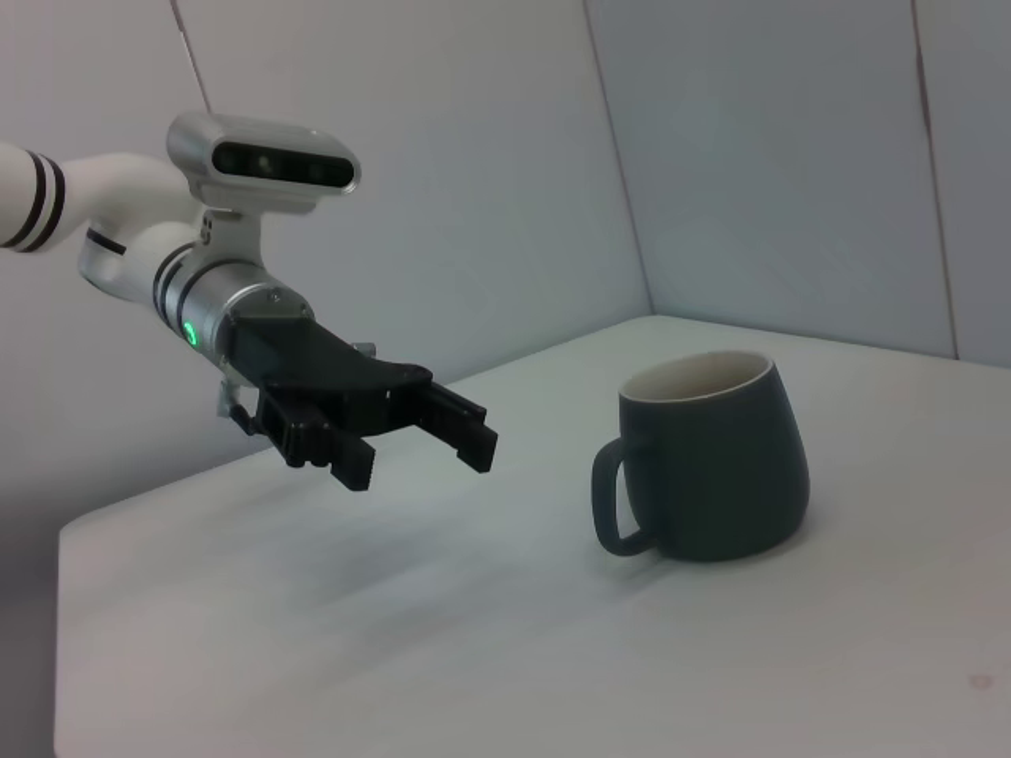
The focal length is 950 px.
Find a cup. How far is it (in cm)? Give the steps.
Location: (711, 449)
Edge pixels: (596, 457), (804, 457)
Size in the image = 804 - 596 = 208 px
Physical size: about 10.5 cm
Depth = focal length * physical size / size in the image = 950 * 10.5 / 208 = 48.0 cm
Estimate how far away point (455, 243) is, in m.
0.927
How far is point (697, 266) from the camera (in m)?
0.908
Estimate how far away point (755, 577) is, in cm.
45.6
